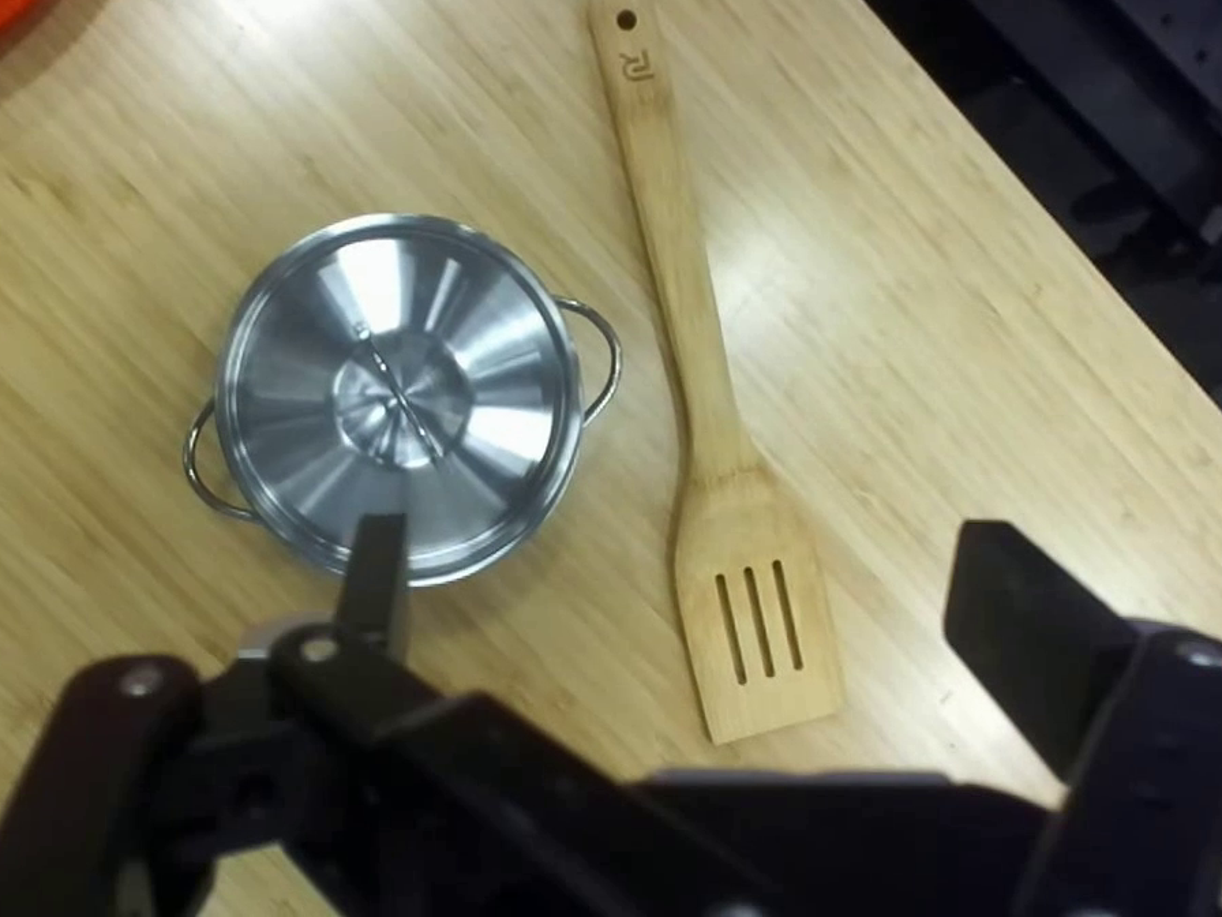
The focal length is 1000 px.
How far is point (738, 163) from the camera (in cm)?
39.0
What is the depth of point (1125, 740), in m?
0.093
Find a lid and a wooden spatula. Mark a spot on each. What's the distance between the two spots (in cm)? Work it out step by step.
Lid: at (400, 362), depth ≈ 32.3 cm
Wooden spatula: at (752, 598), depth ≈ 40.0 cm
Difference in the image plane ≈ 16.0 cm
Depth difference = 40.0 - 32.3 = 7.7 cm
Straight-line distance = sqrt(difference in the image plane^2 + depth difference^2) = sqrt(16.0^2 + 7.7^2) = 17.8 cm
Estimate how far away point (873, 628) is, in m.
0.407
